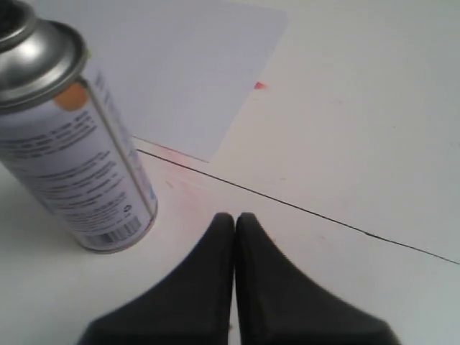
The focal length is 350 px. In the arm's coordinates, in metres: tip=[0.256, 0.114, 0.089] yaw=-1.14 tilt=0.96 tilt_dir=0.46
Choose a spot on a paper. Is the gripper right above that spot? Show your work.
Paper: pixel (180, 72)
Going straight down, the gripper lands at: (235, 321)
Error right in the image ≈ -0.052 m
Error up in the image ≈ 0.224 m
Image right, in the arm's axes = (cos(yaw), sin(yaw)) = (cos(-1.14), sin(-1.14)) = (0.418, -0.909)
Image up, in the arm's axes = (-sin(yaw), cos(yaw)) = (0.909, 0.418)
Move = error right × image right + error up × image up = -0.052 × (0.418, -0.909) + 0.224 × (0.909, 0.418) = (0.182, 0.141) m
New position = tip + move = (0.256, 0.114) + (0.182, 0.141) = (0.438, 0.255) m
Distance to move = √(0.182² + 0.141²) = 0.230 m
Lined up (within 0.02 m)? 0.230 ≥ 0.02, so no
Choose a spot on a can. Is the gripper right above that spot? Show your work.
Can: pixel (72, 151)
Going straight down, the gripper lands at: (235, 321)
Error right in the image ≈ -0.070 m
Error up in the image ≈ 0.051 m
Image right, in the arm's axes = (cos(yaw), sin(yaw)) = (cos(-1.14), sin(-1.14)) = (0.418, -0.909)
Image up, in the arm's axes = (-sin(yaw), cos(yaw)) = (0.909, 0.418)
Move = error right × image right + error up × image up = -0.070 × (0.418, -0.909) + 0.051 × (0.909, 0.418) = (0.017, 0.085) m
New position = tip + move = (0.256, 0.114) + (0.017, 0.085) = (0.273, 0.199) m
Distance to move = √(0.017² + 0.085²) = 0.087 m
Lined up (within 0.02 m)? 0.087 ≥ 0.02, so no
